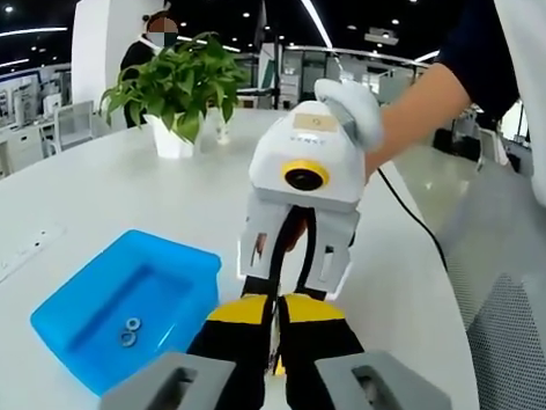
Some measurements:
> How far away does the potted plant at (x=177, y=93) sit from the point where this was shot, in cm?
49.0 centimeters
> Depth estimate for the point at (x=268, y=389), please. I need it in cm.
15.4 centimeters
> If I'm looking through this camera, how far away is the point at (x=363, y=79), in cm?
480.2 centimeters
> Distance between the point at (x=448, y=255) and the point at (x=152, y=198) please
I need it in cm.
51.6 centimeters
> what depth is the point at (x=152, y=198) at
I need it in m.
0.420 meters
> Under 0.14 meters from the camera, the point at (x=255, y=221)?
No
